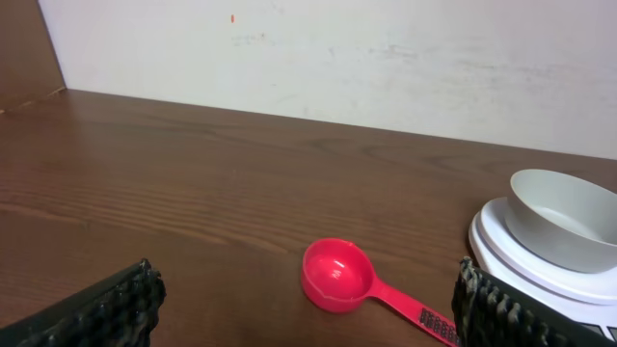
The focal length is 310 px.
closer object to fingertips the scale at pixel (x=576, y=293) vs the bowl at pixel (x=562, y=211) = scale
the scoop at pixel (x=341, y=280) sideways correction (m; positive means right) = +0.029
fingers to the scoop at pixel (x=341, y=280) forward along the gripper's axis (m) = 0.148
